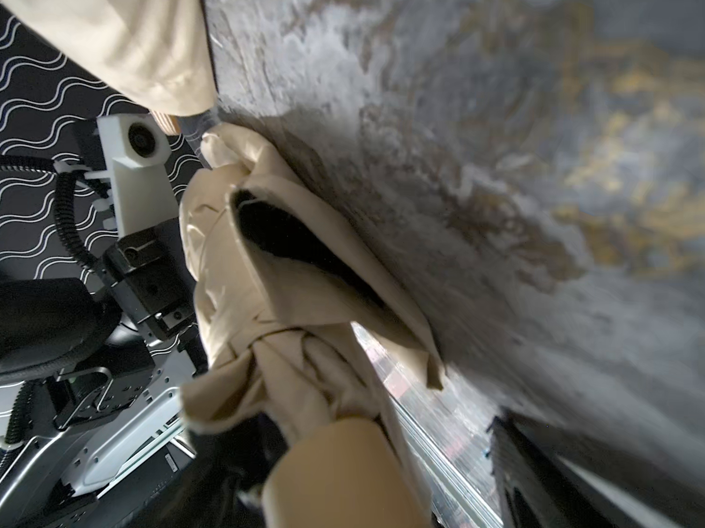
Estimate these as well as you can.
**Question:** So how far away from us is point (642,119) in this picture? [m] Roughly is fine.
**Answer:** 0.03 m

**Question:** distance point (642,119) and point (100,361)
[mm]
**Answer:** 364 mm

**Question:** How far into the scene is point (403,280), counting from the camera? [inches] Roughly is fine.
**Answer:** 4 in

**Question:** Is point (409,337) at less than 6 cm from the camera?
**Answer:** No

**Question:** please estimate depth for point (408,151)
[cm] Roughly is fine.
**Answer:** 6 cm

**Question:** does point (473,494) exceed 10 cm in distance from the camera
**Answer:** Yes

